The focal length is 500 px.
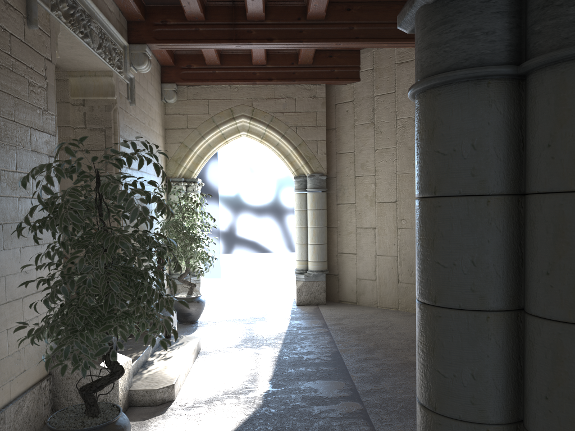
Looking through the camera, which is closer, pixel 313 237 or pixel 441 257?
pixel 441 257

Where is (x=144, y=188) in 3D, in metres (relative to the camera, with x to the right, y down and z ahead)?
(-0.65, -0.23, 2.24)

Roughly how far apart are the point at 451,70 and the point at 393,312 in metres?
5.35

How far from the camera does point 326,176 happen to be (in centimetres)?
660

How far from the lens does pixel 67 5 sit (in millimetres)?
3363

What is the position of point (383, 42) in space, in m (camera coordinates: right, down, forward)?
(0.96, -1.96, 4.96)

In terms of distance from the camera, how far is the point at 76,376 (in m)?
3.04

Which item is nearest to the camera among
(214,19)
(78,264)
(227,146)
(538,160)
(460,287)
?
(538,160)

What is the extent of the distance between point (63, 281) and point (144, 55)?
336 cm

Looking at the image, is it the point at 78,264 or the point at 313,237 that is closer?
the point at 78,264

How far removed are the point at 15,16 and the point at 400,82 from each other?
4452mm

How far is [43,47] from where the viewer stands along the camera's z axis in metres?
3.04

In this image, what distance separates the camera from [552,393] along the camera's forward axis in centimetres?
91

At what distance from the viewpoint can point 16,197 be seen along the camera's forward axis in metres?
2.69

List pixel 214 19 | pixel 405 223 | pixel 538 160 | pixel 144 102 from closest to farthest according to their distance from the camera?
pixel 538 160, pixel 214 19, pixel 144 102, pixel 405 223

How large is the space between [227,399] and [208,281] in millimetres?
5971

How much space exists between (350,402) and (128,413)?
4.69ft

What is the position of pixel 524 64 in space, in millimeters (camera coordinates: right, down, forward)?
(443, -325, 929)

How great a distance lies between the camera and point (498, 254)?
99 centimetres

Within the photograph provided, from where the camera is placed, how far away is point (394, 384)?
3.61 m

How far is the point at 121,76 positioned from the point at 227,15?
1.22m

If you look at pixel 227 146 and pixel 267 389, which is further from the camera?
pixel 227 146

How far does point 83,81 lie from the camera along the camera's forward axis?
4.42m
